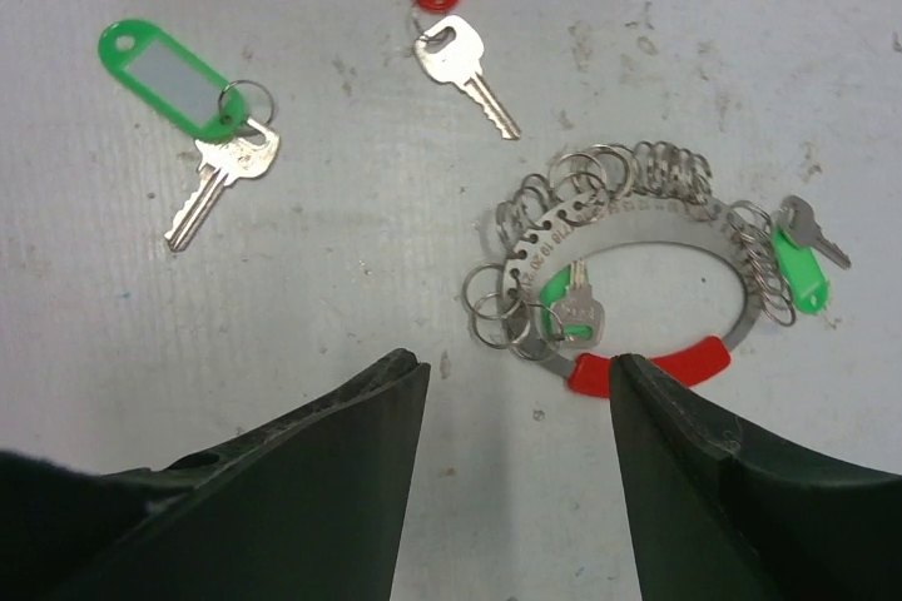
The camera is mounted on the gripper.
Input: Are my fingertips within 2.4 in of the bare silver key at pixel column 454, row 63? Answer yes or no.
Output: no
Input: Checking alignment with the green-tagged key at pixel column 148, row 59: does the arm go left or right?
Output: left
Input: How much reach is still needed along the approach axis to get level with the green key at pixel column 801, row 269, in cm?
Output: approx. 10.2 cm
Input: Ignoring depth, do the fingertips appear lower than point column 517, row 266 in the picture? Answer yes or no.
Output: yes
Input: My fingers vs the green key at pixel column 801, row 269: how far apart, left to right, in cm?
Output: right 14.0 cm
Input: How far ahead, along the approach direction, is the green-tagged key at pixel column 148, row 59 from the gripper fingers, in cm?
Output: approx. 9.5 cm
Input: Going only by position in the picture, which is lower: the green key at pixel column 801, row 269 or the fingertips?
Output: the fingertips
